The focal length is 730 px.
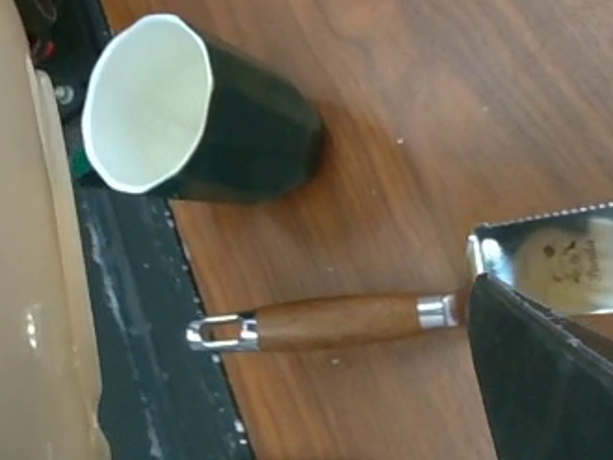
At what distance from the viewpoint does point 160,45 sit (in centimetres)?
34.5

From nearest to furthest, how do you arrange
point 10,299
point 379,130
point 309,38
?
point 10,299 → point 379,130 → point 309,38

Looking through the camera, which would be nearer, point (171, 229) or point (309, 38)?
point (309, 38)

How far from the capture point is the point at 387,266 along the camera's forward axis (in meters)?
0.38

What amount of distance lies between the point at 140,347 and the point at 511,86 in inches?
10.72

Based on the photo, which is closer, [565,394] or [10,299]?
[10,299]

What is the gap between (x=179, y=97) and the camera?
36.2cm

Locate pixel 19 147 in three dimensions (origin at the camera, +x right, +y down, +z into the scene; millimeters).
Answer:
(-31, -9, 78)

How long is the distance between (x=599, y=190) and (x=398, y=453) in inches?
6.24

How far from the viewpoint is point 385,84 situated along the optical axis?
0.39 metres

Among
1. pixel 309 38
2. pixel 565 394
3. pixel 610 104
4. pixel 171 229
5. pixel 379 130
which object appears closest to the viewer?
pixel 565 394

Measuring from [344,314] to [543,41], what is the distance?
0.16 m

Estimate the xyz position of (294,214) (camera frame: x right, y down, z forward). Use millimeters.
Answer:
(-7, -9, 416)

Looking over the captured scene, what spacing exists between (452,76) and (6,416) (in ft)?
1.09

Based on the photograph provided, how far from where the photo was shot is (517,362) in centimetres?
12.2

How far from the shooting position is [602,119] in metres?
0.33

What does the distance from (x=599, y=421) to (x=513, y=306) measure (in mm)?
34

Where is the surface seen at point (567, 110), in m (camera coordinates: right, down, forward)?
(0.120, -0.055, 0.341)

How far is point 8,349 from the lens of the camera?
0.07 m

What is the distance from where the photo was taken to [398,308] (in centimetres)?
34.0

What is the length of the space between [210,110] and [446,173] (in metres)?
0.13

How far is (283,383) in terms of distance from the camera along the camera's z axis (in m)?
0.41

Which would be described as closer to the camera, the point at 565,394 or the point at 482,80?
the point at 565,394
